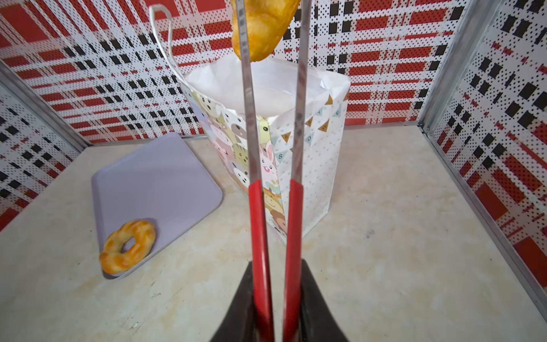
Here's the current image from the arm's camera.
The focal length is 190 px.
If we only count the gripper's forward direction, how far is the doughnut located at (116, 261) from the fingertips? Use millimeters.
194 millimeters along the approach axis.
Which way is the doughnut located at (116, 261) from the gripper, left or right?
From what I can see, left.
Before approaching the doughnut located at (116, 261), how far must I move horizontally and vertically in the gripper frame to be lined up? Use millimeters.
It's 307 millimeters left and 231 millimeters down in the gripper's frame.
